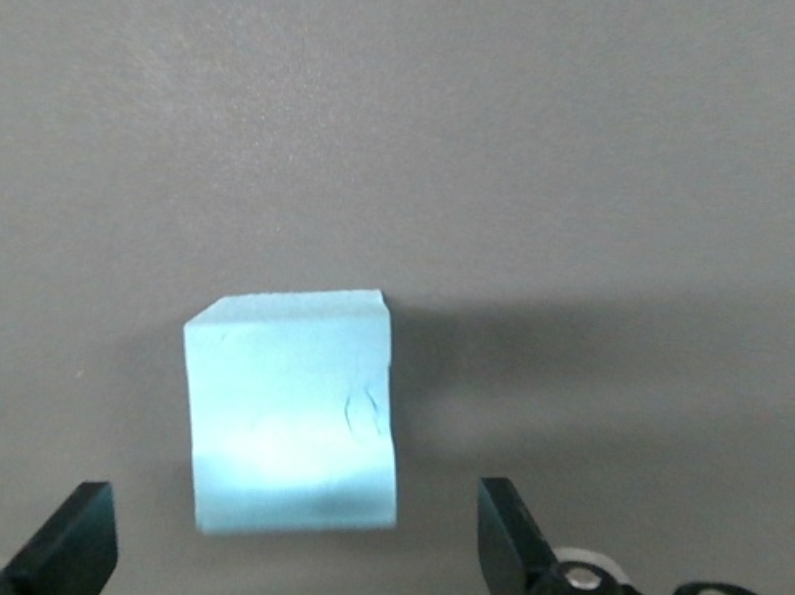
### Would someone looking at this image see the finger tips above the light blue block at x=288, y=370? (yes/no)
No

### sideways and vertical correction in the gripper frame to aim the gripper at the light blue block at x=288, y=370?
Left 0.3 cm, up 3.9 cm

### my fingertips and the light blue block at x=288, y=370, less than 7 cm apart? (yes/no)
Yes

